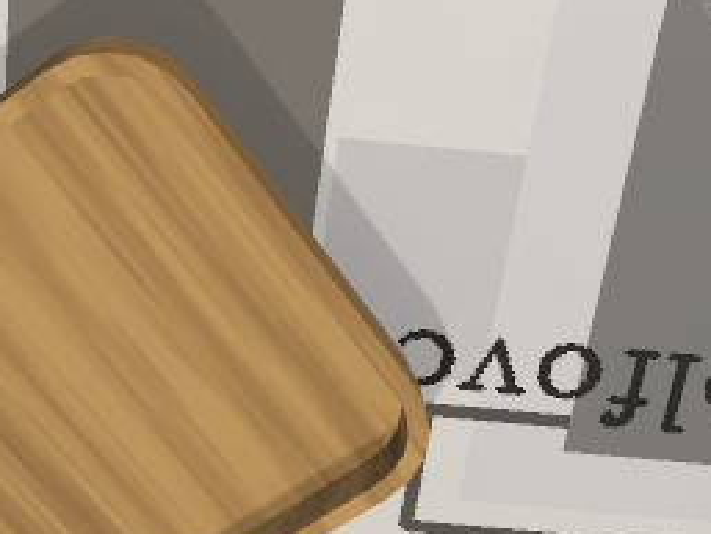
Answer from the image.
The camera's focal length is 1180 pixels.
- What's the depth of the tray at [84, 361] in this frame? Give it in cm.
- 24.8 cm.
- What distance is the point at [598, 56] from the camera at? Give it in cm.
- 23.6 cm.
- Estimate the camera's range to the point at [26, 195]. Give it in cm.
- 23.1 cm.
- What is the depth separation between the point at [170, 228] and the point at [468, 491], the farther of the two? Give it in cm.
- 3.7 cm.
- The tray at [84, 361] to the point at [156, 170], how far? Give it in cm.
- 4.6 cm.
- Based on this photo, what's the distance between the point at [468, 491] and the point at [26, 195]? Give it in cm.
- 11.9 cm.
